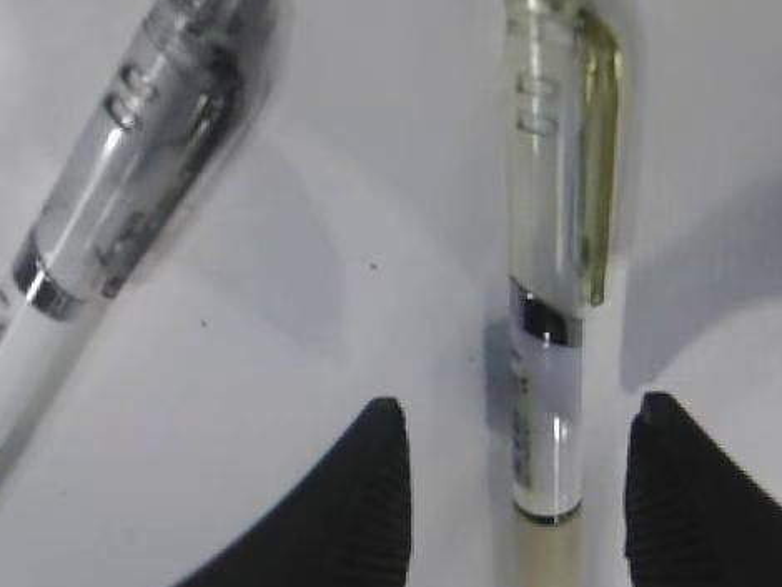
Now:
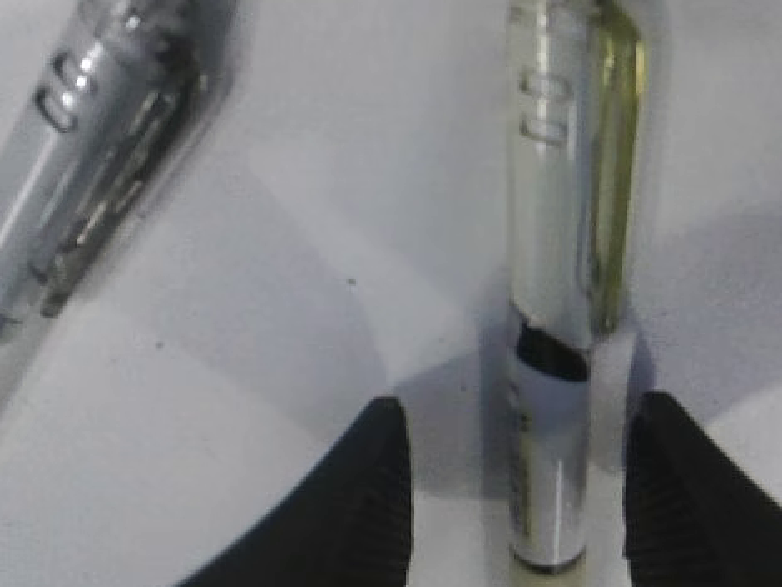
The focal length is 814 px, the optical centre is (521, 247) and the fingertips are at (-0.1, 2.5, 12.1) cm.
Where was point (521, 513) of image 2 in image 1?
[523, 467]
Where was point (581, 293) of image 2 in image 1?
[573, 269]
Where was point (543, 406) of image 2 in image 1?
[541, 370]
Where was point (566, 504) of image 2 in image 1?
[563, 458]
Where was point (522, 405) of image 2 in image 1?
[523, 370]
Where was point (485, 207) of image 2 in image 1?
[488, 195]
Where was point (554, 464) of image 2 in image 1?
[552, 422]
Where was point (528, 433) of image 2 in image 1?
[528, 394]
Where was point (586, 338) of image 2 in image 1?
[579, 309]
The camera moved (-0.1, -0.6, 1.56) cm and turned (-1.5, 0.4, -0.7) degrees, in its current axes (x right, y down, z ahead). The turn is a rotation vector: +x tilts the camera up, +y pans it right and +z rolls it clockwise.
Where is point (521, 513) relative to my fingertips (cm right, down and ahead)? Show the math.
Match in image 1: (523, 467)
Lens distortion: small
With the camera's turn undone = (523, 467) rotated by (1.5, -0.4, 0.7) degrees = (515, 444)
Shift in y = 444 - 513 = -69 px
Pixels from centre = 444 - 247 = 197 px
Depth = (focal length * move down - pixels from centre * move ahead) / shift = (814 * (-0.6) - 197 * 1.56) / (-69) = (-488.4 - 307.32) / (-69) = -795.72 / (-69) = 11.5 cm
Right of the camera = (x - centre x) * depth / focal length = (521 - 521) * 11.5 / 814 = 0.0 cm
Down from the camera = (y - centre y) * depth / focal length = (513 - 247) * 11.5 / 814 = 3.8 cm
From the fingertips = (right, down, depth) - fingertips = (0.0, 3.8, 11.5) - (-0.1, 2.5, 12.1) = (0.1, 1.3, -0.6) cm
If I closed now, would that point be between the fingertips? yes
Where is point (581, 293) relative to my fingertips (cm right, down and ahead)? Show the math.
Match in image 1: (573, 269)
Lens distortion: small
With the camera's turn undone = (573, 269) rotated by (1.5, -0.4, 0.7) degrees = (567, 248)
Shift in y = 248 - 293 = -45 px
Pixels from centre = 248 - 247 = 1 px
Depth = (focal length * move down - pixels from centre * move ahead) / shift = (814 * (-0.6) - 1 * 1.56) / (-45) = (-488.4 - 1.56) / (-45) = -489.96 / (-45) = 10.9 cm
Right of the camera = (x - centre x) * depth / focal length = (581 - 521) * 10.9 / 814 = 0.8 cm
Down from the camera = (y - centre y) * depth / focal length = (293 - 247) * 10.9 / 814 = 0.6 cm
From the fingertips = (right, down, depth) - fingertips = (0.8, 0.6, 10.9) - (-0.1, 2.5, 12.1) = (0.9, -1.9, -1.2) cm
If I closed now, would that point be between the fingertips? no
